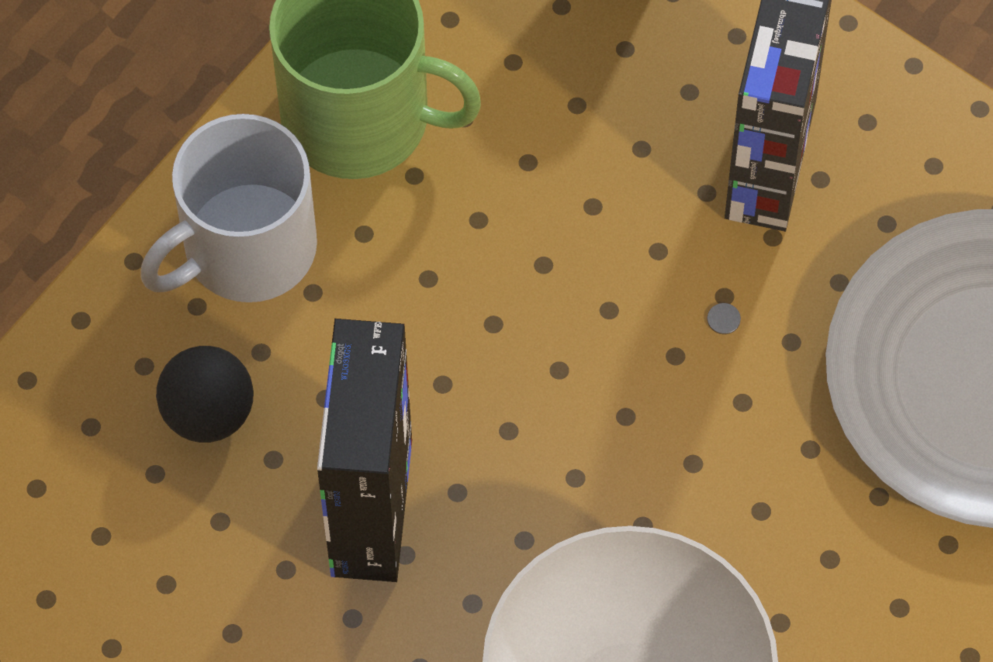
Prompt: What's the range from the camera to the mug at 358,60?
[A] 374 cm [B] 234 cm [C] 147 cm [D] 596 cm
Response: B

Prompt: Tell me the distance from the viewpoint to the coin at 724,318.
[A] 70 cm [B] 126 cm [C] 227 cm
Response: C

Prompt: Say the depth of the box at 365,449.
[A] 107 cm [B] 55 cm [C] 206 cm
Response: C

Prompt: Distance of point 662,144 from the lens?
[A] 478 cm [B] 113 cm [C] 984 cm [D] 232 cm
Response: D

